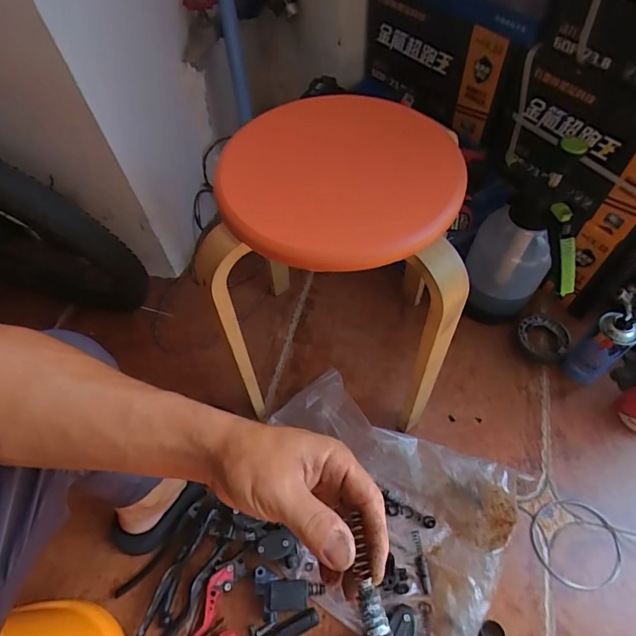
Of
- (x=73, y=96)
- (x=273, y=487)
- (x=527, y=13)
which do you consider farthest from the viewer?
(x=527, y=13)

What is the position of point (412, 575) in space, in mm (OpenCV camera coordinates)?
(141, 381, 642)

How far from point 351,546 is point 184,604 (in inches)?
21.09

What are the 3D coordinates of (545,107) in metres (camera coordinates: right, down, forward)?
(0.376, -0.348, 0.715)

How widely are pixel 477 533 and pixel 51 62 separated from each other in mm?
892

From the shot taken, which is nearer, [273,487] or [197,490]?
[273,487]

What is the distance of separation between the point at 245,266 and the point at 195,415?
0.702 m

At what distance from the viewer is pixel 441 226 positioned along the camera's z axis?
0.447 meters

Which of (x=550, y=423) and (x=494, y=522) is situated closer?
(x=494, y=522)

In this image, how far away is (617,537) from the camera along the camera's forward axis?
25.85 inches

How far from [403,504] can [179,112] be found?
2.725 ft

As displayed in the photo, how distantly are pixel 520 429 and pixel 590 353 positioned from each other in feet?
0.569

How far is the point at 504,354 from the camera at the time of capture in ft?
2.765

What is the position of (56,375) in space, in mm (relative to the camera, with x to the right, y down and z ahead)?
(-173, 38, 287)

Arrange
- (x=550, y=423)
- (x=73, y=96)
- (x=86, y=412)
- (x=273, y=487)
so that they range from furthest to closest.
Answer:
(x=550, y=423) → (x=73, y=96) → (x=86, y=412) → (x=273, y=487)

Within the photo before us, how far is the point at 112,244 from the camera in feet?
2.046

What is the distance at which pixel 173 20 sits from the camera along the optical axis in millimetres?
728

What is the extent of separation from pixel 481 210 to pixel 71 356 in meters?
0.784

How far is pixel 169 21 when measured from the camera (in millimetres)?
725

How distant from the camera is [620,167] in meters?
0.684

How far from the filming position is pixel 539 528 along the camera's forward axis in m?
0.672

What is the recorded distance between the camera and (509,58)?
0.743 m
